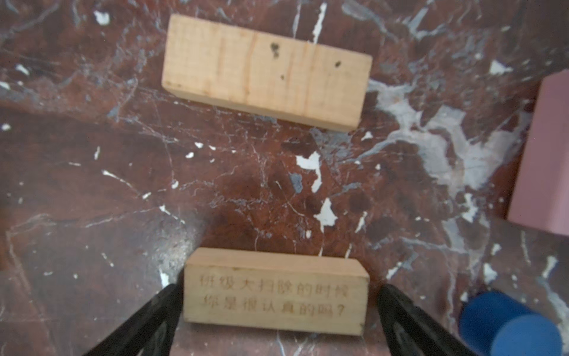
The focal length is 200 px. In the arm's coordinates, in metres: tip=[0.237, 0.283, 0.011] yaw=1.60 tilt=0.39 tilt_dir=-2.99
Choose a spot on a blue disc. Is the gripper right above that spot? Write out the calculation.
Blue disc: pixel (511, 323)
Where the gripper would land: (275, 294)
Error right in the picture ≈ 0.097 m
Error up in the picture ≈ -0.003 m
Picture right, in the arm's axes = (cos(yaw), sin(yaw)) = (cos(1.60), sin(1.60)) = (-0.029, 1.000)
Picture up, in the arm's axes = (-sin(yaw), cos(yaw)) = (-1.000, -0.029)
Move = error right × picture right + error up × picture up = 0.097 × (-0.029, 1.000) + (-0.003) × (-1.000, -0.029) = (0.000, 0.097) m
Target = tip + move = (0.237, 0.283) + (0.000, 0.097) = (0.237, 0.380) m
Distance to move = √(0.000² + 0.097²) = 0.097 m
Lined up (within 0.02 m)? 0.097 ≥ 0.02, so no
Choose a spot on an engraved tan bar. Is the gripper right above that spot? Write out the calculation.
Engraved tan bar: pixel (276, 291)
Where the gripper would land: (275, 294)
Error right in the picture ≈ 0.001 m
Error up in the picture ≈ 0.009 m
Picture right, in the arm's axes = (cos(yaw), sin(yaw)) = (cos(1.60), sin(1.60)) = (-0.029, 1.000)
Picture up, in the arm's axes = (-sin(yaw), cos(yaw)) = (-1.000, -0.029)
Move = error right × picture right + error up × picture up = 0.001 × (-0.029, 1.000) + 0.009 × (-1.000, -0.029) = (-0.009, 0.001) m
Target = tip + move = (0.237, 0.283) + (-0.009, 0.001) = (0.228, 0.284) m
Distance to move = √((-0.009)² + 0.001²) = 0.009 m
Lined up (within 0.02 m)? 0.009 < 0.02, so yes
